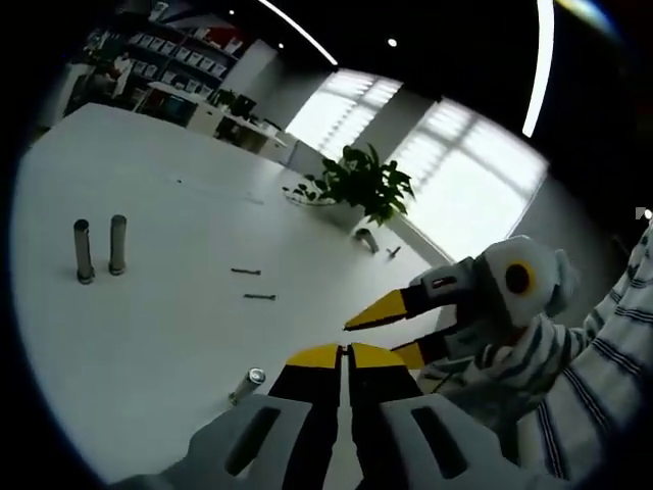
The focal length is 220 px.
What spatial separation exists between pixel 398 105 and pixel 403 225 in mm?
1802

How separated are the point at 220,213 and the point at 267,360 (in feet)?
1.018

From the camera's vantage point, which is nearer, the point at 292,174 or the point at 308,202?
the point at 308,202

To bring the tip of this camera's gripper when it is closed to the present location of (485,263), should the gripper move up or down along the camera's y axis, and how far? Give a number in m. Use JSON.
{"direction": "up", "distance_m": 0.046}

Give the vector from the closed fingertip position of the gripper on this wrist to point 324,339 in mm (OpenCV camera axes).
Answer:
(-28, 75, 186)

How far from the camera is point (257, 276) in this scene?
0.322 m

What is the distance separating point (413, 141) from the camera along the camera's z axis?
248.4cm

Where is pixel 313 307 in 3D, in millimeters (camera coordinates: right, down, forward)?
(-46, 97, 350)

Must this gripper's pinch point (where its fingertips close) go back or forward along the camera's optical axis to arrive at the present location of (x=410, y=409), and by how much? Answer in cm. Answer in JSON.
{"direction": "back", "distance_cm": 6.4}

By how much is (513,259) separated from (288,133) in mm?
4486

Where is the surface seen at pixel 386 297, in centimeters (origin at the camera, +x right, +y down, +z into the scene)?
(3.4, 3.6, 15.7)

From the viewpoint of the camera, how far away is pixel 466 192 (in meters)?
2.149

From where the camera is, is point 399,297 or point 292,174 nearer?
point 399,297

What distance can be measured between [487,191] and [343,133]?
233.4 centimetres

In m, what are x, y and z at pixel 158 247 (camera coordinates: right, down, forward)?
(-0.247, -0.003, 0.214)

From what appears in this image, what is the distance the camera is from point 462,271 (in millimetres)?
169

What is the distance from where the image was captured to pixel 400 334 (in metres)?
0.454

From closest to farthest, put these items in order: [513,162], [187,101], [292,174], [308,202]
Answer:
[308,202]
[292,174]
[513,162]
[187,101]

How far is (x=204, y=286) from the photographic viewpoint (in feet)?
0.760

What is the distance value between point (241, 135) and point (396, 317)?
4049 millimetres

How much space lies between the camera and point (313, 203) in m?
0.937

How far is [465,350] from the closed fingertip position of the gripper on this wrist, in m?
0.101

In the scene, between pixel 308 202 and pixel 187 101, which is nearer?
pixel 308 202

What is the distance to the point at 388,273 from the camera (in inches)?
31.45

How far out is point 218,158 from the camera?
0.635 metres

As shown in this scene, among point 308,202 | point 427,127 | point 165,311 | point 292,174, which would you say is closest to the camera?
point 165,311

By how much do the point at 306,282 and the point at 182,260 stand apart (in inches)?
8.99
